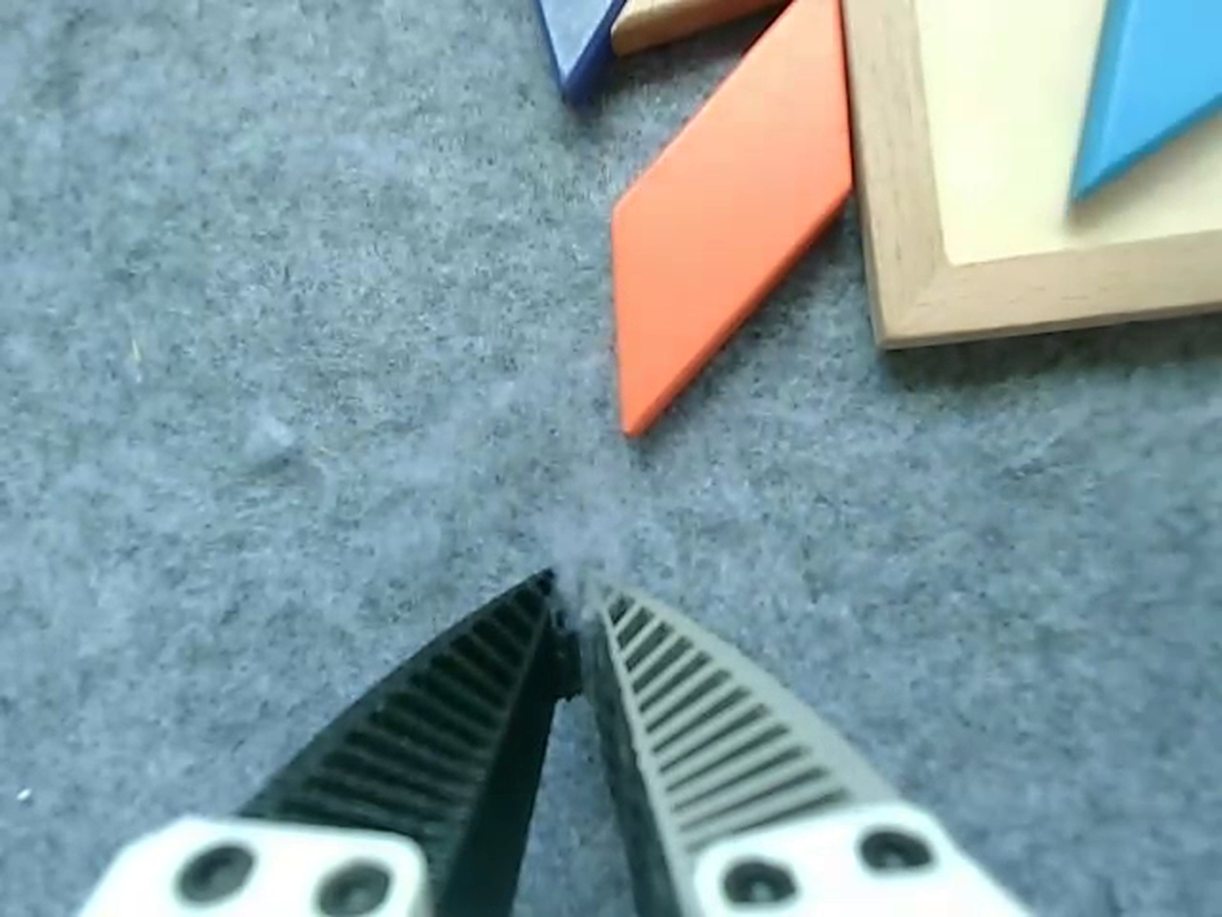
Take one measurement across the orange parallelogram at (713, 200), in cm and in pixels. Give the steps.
Actual size ≈ 2.6 cm
Edges: (661, 155), (791, 268)
Size in pixels = √((791 - 661)² + (268 - 155)²) = 172 px
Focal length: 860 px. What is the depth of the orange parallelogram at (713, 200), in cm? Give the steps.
Depth = focal length · actual size / size in pixels = 860 · 2.6 / 172 = 13.0 cm
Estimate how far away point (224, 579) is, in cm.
14.4
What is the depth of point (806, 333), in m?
0.133
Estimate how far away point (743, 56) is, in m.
0.137
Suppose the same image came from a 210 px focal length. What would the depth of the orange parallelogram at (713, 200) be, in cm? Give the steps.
Depth = focal length · actual size / size in pixels = 210 · 2.6 / 172 = 3.2 cm
